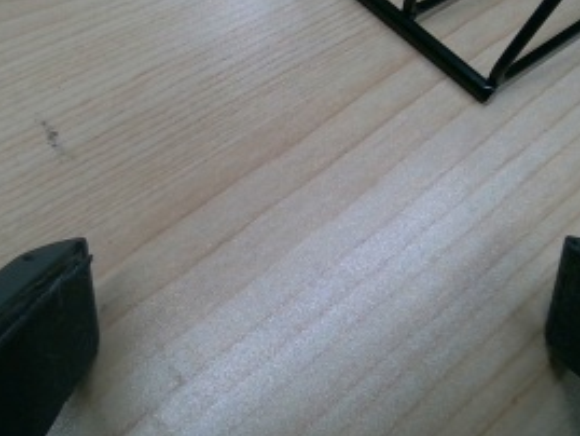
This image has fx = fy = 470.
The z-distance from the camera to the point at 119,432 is 89 mm.
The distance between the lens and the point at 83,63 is 131 mm.
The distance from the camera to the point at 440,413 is 92 mm.
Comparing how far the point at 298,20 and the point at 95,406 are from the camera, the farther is the point at 298,20.
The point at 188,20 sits 139 mm from the camera.
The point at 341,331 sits 99 mm from the camera.
